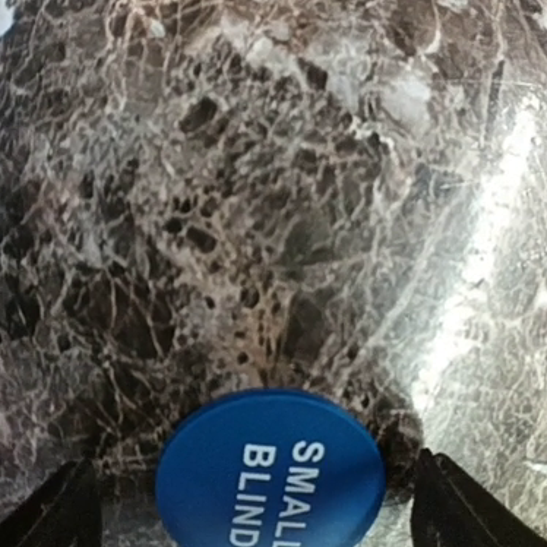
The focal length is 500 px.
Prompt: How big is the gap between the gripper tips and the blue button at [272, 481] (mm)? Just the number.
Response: 5

